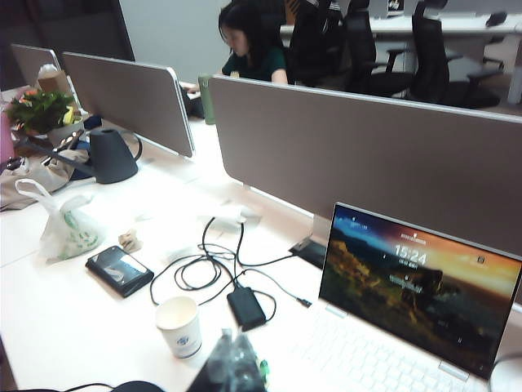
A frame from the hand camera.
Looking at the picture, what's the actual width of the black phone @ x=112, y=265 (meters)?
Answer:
About 0.08 m.
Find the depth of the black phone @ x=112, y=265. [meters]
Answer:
It's about 0.88 m away.
